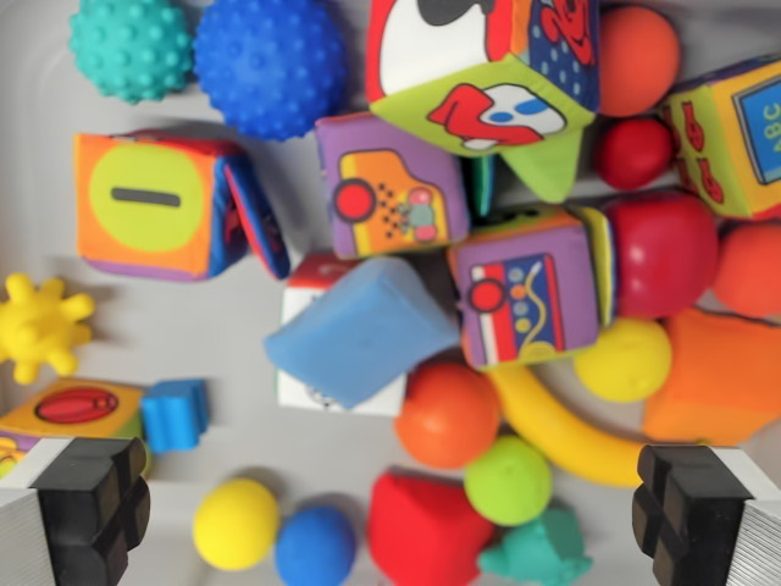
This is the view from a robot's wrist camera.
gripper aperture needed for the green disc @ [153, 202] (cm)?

6.8 cm

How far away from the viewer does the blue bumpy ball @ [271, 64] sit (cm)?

33.2 cm

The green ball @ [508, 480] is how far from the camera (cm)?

42.3 cm

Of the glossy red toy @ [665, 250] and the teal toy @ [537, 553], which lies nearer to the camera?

the glossy red toy

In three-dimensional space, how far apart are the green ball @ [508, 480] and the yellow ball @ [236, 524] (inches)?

7.6 in

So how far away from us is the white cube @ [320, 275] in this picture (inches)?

15.0 in

